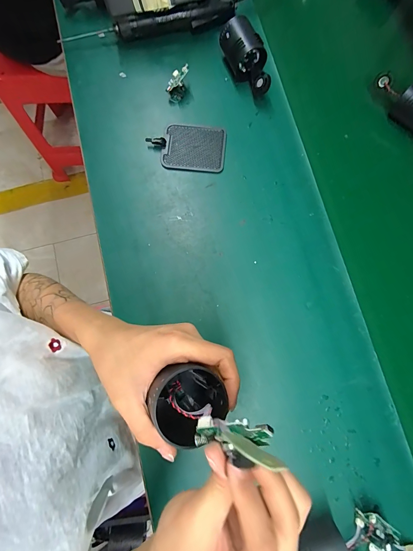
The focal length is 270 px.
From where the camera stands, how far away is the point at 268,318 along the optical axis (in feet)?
1.29

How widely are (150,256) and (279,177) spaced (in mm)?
235

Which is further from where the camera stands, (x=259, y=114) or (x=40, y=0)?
(x=40, y=0)

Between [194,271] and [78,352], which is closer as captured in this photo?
[78,352]

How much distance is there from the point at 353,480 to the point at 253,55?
0.63 metres

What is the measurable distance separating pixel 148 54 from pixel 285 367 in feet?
1.86

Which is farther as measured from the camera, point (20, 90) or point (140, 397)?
point (20, 90)

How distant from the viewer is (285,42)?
0.51 m

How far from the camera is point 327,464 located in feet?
1.18

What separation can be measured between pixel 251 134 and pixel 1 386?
0.46m

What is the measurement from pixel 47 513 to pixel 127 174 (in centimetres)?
40.4

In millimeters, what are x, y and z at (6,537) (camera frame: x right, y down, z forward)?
(-128, 168, 176)

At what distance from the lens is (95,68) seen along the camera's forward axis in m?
0.47

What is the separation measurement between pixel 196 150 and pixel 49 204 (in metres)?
1.07

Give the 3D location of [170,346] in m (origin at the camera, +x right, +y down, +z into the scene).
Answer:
(-0.027, 0.053, 0.205)

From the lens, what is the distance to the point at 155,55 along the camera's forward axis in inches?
19.06

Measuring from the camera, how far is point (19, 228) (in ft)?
3.94

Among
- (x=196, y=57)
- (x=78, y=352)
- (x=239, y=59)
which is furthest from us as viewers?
(x=196, y=57)

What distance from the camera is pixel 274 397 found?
1.246 ft

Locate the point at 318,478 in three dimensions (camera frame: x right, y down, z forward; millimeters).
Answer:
(146, 265, 359)

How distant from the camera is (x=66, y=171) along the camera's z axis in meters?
1.20

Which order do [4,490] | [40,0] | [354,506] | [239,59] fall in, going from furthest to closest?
1. [40,0]
2. [239,59]
3. [354,506]
4. [4,490]

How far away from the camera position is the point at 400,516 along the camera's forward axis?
1.144ft
